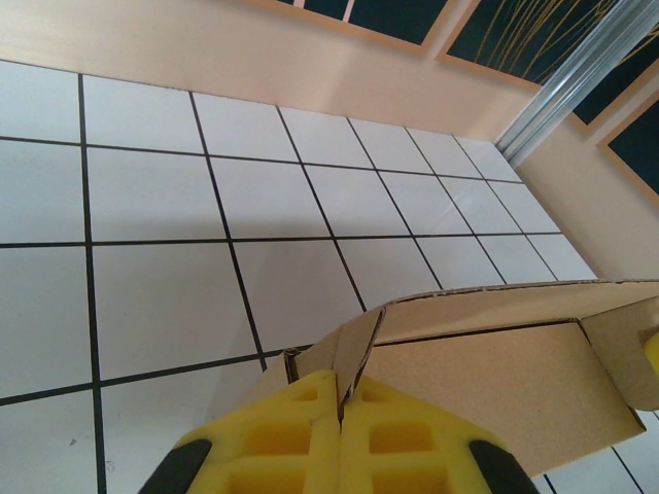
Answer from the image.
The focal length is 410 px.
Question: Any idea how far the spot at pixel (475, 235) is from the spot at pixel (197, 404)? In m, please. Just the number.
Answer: 0.369

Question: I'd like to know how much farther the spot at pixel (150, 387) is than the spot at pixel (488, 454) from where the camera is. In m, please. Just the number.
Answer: 0.180

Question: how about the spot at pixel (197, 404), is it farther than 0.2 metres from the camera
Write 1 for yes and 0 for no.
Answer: 1

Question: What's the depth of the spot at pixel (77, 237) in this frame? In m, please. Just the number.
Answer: 0.278

